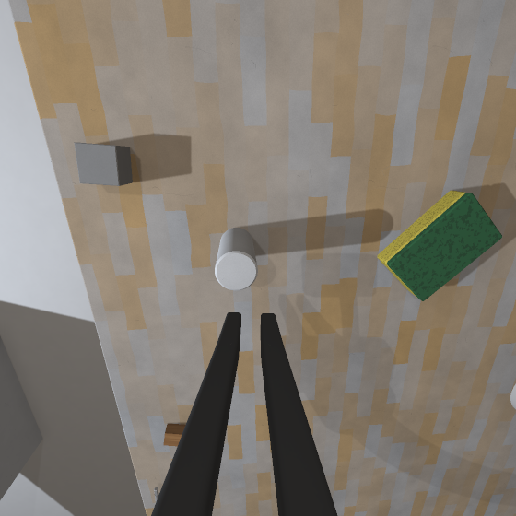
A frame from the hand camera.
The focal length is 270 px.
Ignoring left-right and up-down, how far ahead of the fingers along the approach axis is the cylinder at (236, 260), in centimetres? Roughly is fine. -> ~7 centimetres.
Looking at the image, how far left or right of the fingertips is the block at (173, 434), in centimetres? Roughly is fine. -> 10 centimetres to the left.
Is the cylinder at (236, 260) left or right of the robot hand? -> Left.
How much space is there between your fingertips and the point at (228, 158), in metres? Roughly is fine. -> ~0.16 metres.
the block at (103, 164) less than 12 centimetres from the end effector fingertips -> No.
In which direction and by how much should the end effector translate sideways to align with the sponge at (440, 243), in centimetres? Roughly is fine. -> 17 centimetres to the right.
